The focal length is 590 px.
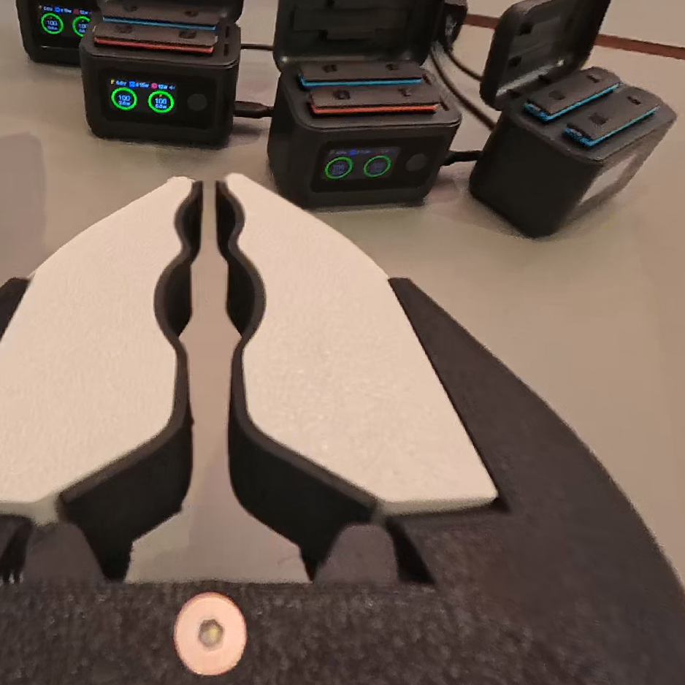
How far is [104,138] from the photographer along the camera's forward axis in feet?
0.888

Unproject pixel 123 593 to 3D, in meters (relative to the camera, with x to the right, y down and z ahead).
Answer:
(-0.020, 0.022, 0.055)

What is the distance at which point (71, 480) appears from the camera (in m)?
0.065

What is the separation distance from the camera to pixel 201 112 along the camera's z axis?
0.864ft

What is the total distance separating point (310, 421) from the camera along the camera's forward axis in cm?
7.7

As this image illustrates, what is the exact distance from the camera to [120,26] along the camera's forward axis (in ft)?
0.773

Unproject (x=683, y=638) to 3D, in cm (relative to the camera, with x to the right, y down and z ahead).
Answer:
(2.8, 2.5, 6.7)

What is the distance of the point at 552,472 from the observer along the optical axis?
0.078m

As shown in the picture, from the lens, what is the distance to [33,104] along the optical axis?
0.896 ft

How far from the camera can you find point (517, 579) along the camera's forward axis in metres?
0.068

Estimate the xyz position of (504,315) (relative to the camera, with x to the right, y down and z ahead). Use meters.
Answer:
(0.062, -0.015, 0.267)

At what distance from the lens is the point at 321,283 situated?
9.6 centimetres
